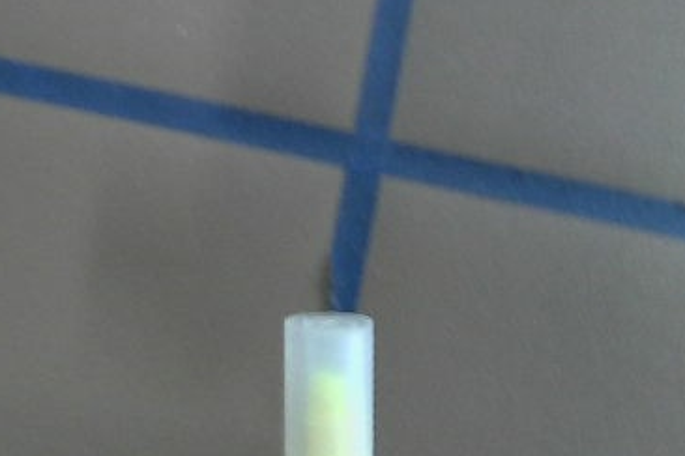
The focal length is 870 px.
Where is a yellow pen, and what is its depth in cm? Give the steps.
Position in the image: (330, 344)
Endpoints: (285, 452), (371, 452)
Span in pixels = 371 - 285 = 86 px
Physical span ≈ 1.4 cm
Depth = focal length · physical span / span in pixels = 870 · 1.4 / 86 = 14.2 cm
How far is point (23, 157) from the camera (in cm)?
23.9
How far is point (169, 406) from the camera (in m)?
0.230
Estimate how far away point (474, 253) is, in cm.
23.7
